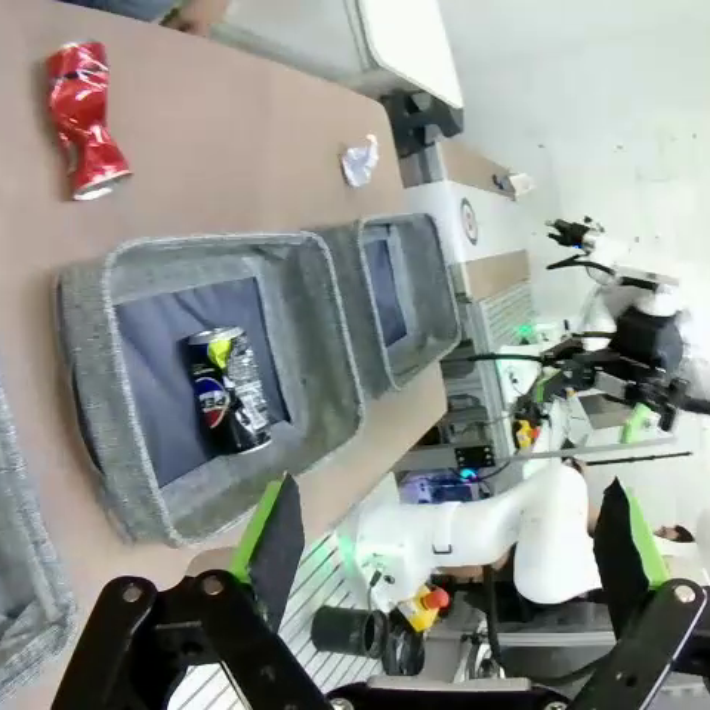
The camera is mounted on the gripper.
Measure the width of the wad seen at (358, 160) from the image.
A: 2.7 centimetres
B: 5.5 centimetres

B

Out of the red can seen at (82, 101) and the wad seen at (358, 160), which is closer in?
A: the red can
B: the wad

A

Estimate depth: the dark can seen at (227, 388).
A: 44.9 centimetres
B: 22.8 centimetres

A

